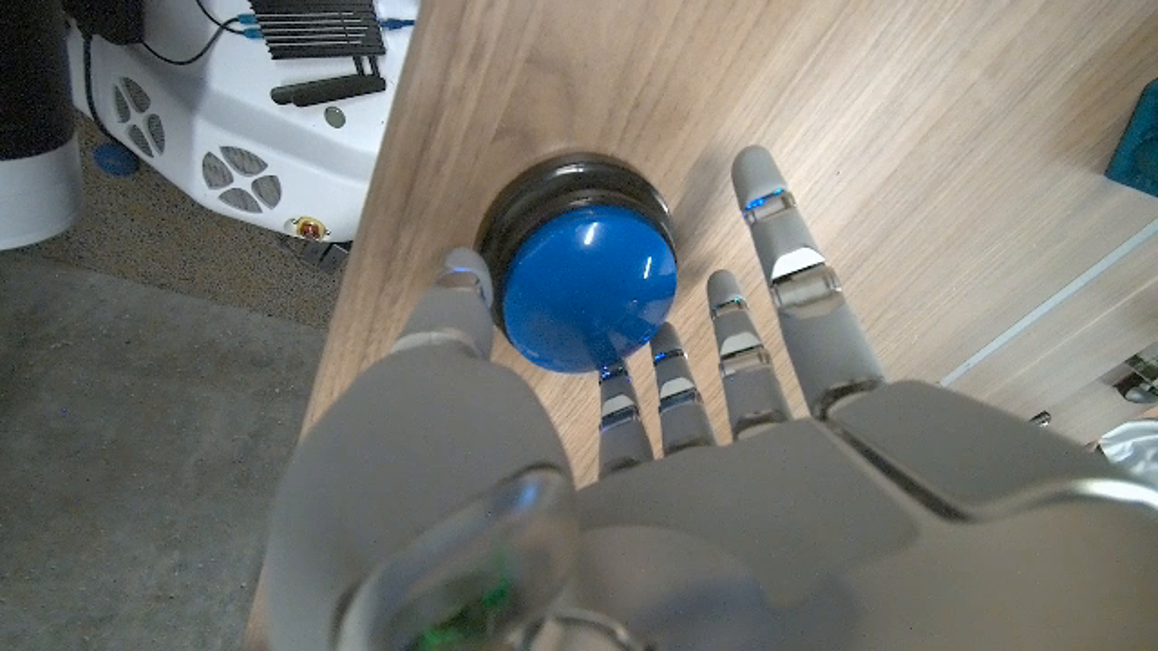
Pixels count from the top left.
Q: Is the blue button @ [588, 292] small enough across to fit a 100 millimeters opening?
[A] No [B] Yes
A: [B]
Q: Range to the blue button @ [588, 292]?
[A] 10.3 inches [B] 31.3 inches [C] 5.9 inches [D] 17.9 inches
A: [C]
